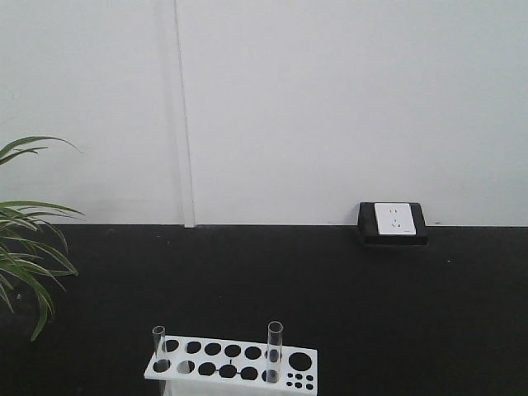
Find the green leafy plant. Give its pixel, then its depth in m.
(22, 241), 0.799 m
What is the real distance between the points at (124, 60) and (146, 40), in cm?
7.0
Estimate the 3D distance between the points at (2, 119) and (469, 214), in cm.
115.8
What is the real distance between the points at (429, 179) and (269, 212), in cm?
40.6
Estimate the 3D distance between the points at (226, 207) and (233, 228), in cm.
5.9
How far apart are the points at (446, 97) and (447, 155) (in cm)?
14.1
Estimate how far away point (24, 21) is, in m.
0.854
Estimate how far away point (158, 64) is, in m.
0.895
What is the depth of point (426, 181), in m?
1.007
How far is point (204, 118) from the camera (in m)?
0.939
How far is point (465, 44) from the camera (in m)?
0.866
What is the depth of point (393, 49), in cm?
87.6
